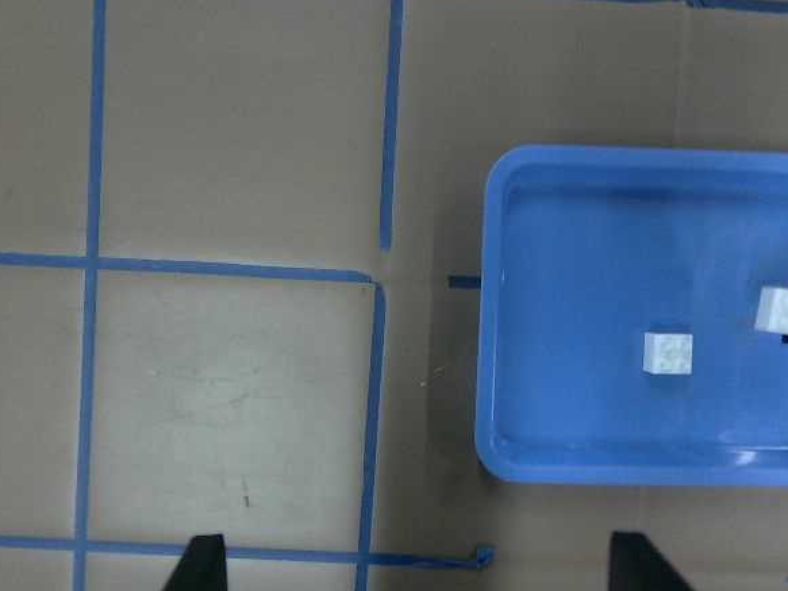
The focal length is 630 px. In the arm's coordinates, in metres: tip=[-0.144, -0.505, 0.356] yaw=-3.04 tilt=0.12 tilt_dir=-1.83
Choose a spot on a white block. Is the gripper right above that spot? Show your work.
White block: at (668, 353)
Where the gripper would land: (372, 382)
Gap right in the picture ≈ 0.245 m
Gap up in the picture ≈ 0.022 m
Picture right, in the arm's axes = (cos(yaw), sin(yaw)) = (cos(-3.04), sin(-3.04)) = (-0.995, -0.101)
Picture up, in the arm's axes = (-sin(yaw), cos(yaw)) = (0.101, -0.995)
Move = gap right × picture right + gap up × picture up = 0.245 × (-0.995, -0.101) + 0.022 × (0.101, -0.995) = (-0.242, -0.047) m
Goal = tip + move = (-0.144, -0.505) + (-0.242, -0.047) = (-0.386, -0.552) m
Distance to move = √((-0.242)² + (-0.047)²) = 0.247 m
Lined up (within 0.02 m)? 0.247 ≥ 0.02, so no
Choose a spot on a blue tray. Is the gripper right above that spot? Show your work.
Blue tray: at (614, 245)
Where the gripper would land: (372, 382)
Gap right in the picture ≈ 0.208 m
Gap up in the picture ≈ 0.114 m
Picture right, in the arm's axes = (cos(yaw), sin(yaw)) = (cos(-3.04), sin(-3.04)) = (-0.995, -0.101)
Picture up, in the arm's axes = (-sin(yaw), cos(yaw)) = (0.101, -0.995)
Move = gap right × picture right + gap up × picture up = 0.208 × (-0.995, -0.101) + 0.114 × (0.101, -0.995) = (-0.195, -0.134) m
Goal = tip + move = (-0.144, -0.505) + (-0.195, -0.134) = (-0.339, -0.639) m
Distance to move = √((-0.195)² + (-0.134)²) = 0.237 m
Lined up (within 0.02 m)? 0.237 ≥ 0.02, so no
